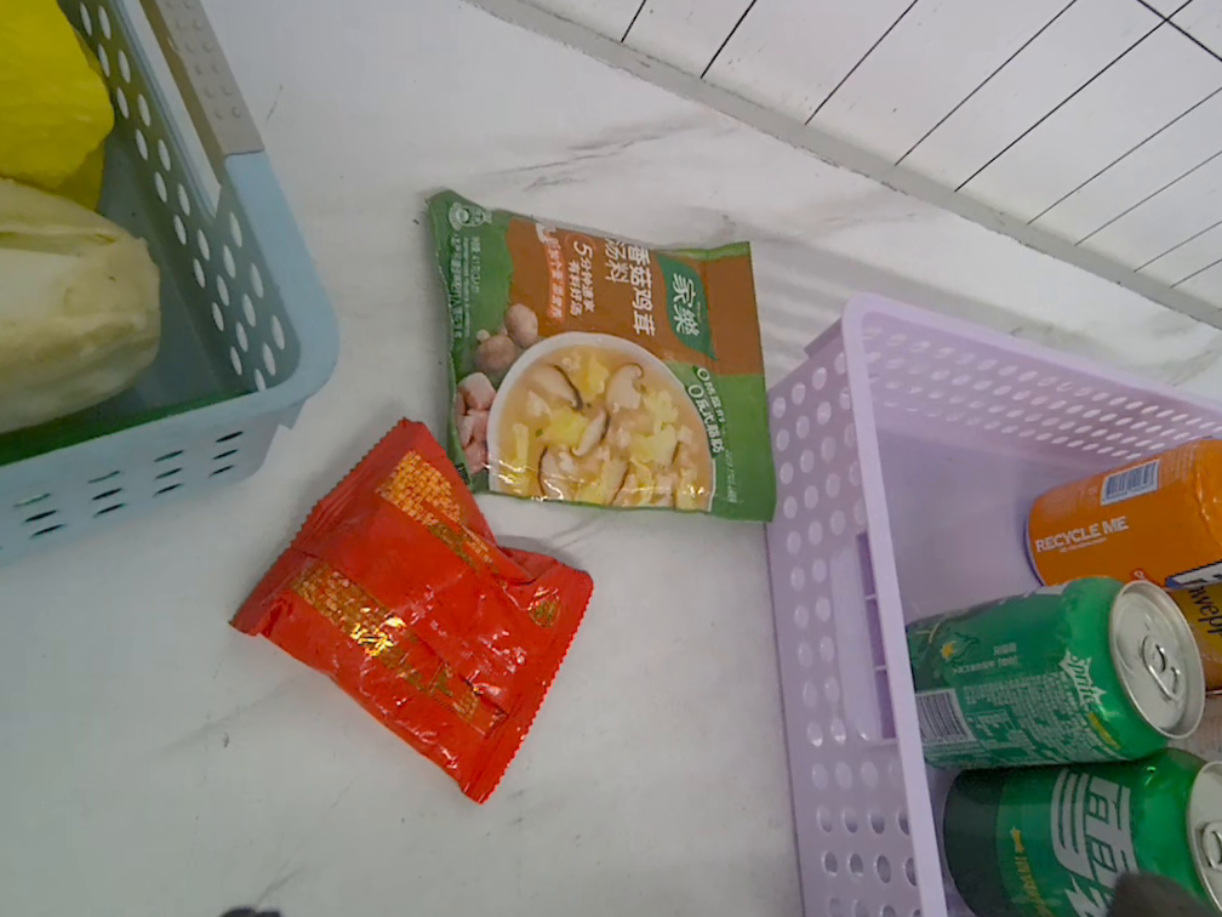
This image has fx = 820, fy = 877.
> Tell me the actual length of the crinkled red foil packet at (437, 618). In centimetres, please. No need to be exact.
10 centimetres
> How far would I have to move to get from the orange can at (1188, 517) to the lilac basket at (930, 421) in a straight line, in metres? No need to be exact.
0.12 metres
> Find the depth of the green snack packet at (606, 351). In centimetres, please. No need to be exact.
34 centimetres
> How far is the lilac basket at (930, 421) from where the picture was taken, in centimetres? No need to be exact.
43 centimetres
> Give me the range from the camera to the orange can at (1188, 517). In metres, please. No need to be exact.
0.38 metres
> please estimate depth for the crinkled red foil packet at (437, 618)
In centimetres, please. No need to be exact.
27 centimetres
